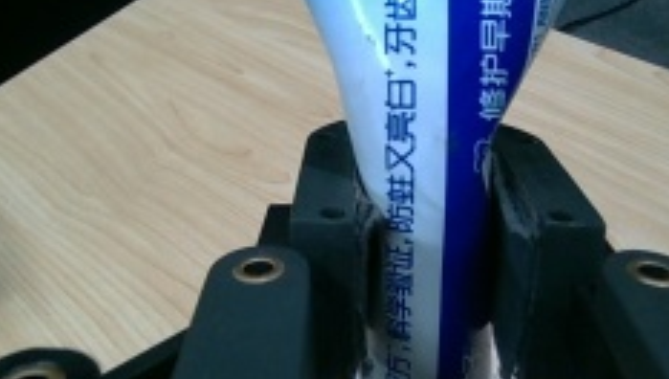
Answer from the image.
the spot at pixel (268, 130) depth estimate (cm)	46.2
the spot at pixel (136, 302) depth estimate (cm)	38.8
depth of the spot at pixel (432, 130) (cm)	7.8
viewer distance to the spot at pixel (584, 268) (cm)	7.4
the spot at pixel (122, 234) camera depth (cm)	42.4
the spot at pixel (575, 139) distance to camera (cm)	40.8
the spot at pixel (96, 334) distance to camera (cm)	37.9
